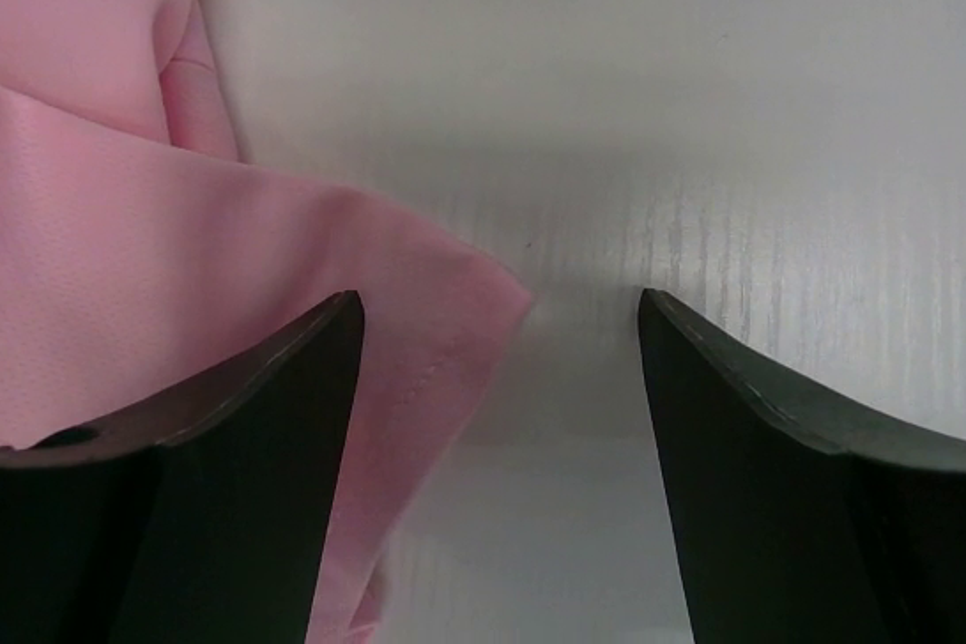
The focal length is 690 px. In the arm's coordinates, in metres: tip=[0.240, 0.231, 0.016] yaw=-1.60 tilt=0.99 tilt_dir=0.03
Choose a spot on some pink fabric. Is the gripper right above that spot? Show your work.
Pink fabric: at (115, 255)
Spot straight below the gripper: (498, 310)
Error right in the image: about -0.071 m
Error up in the image: about 0.010 m
Image right, in the arm's axes = (cos(yaw), sin(yaw)) = (cos(-1.60), sin(-1.60)) = (-0.029, -1.000)
Image up, in the arm's axes = (-sin(yaw), cos(yaw)) = (1.000, -0.029)
Move = error right * image right + error up * image up = -0.071 * (-0.029, -1.000) + 0.010 * (1.000, -0.029) = (0.012, 0.071) m
Goal = tip + move = (0.240, 0.231) + (0.012, 0.071) = (0.252, 0.302) m
Distance to move = sqrt(0.012^2 + 0.071^2) = 0.072 m
Lined up (within 0.02 m)? 0.072 >= 0.02, so no
